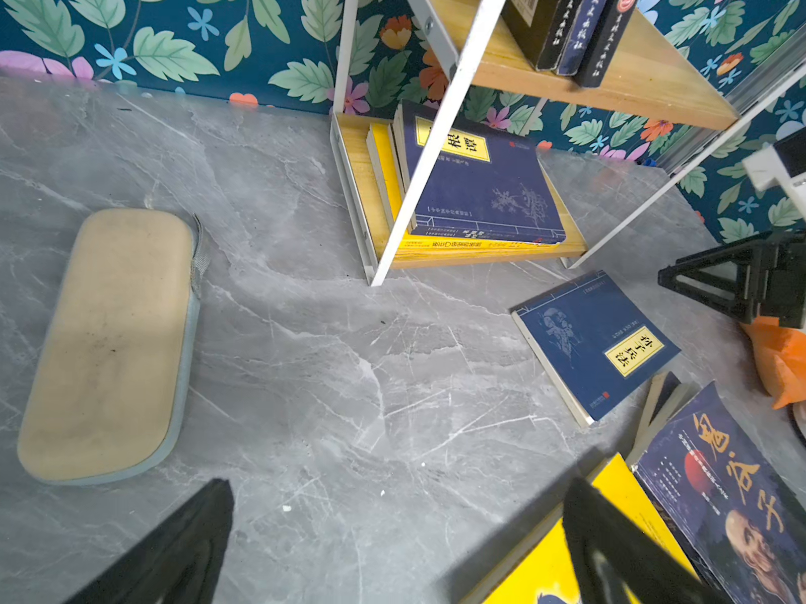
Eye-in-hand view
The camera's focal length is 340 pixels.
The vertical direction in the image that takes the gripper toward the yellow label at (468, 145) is up.
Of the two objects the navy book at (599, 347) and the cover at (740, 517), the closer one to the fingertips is the navy book.
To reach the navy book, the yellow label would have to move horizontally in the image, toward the right.
